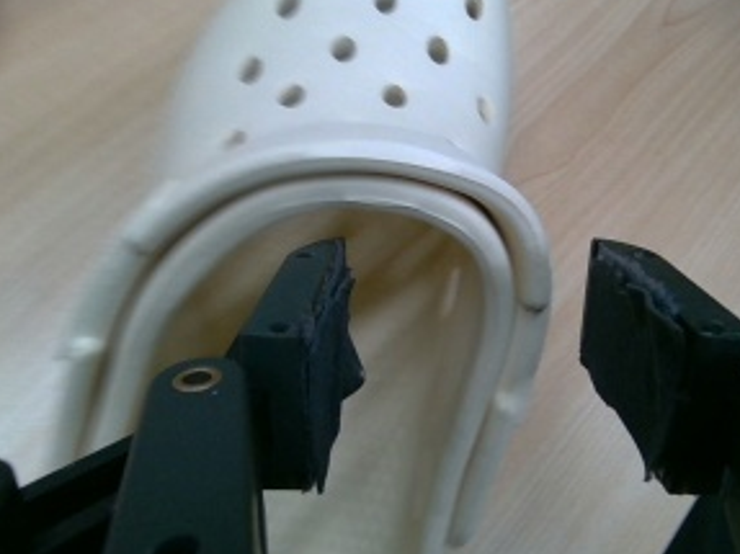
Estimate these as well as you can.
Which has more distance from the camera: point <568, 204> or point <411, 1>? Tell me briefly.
It's point <568, 204>.

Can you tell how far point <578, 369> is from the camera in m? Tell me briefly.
About 0.20 m from the camera.

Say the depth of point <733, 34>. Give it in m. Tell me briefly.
Looks like 0.26 m.

